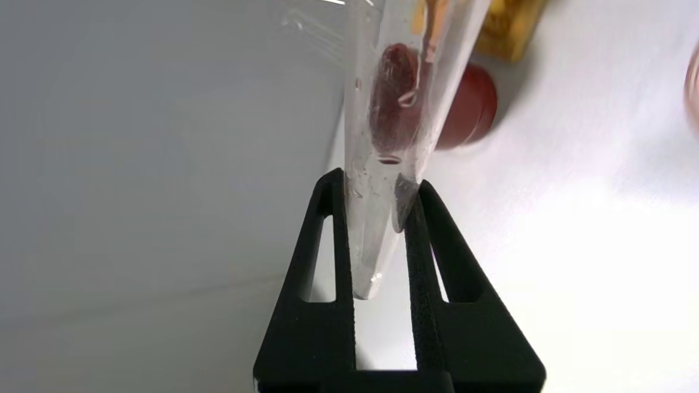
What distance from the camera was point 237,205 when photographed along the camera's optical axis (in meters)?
0.517

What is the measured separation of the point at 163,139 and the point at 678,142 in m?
0.444

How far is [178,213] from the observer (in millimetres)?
480

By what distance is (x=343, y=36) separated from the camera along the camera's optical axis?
1.514 ft

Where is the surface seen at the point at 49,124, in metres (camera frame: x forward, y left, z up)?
(0.363, 0.290, 0.069)

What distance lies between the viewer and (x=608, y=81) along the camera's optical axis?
9.86 inches

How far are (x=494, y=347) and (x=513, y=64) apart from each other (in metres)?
0.286

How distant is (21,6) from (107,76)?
78mm

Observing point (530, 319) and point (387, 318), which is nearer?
point (530, 319)

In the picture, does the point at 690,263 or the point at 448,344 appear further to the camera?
the point at 690,263

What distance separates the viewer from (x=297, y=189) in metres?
0.553

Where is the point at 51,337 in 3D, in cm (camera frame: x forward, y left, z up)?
(46.4, 36.9, -17.5)

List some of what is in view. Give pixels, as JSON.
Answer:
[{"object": "slim clear glass tube", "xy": [400, 104]}]

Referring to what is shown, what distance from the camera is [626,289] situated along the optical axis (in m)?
0.251

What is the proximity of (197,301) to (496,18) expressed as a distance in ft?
1.732

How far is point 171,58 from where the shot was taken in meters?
0.386

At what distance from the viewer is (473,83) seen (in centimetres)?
29.8

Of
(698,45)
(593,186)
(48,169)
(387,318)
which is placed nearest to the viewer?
(698,45)
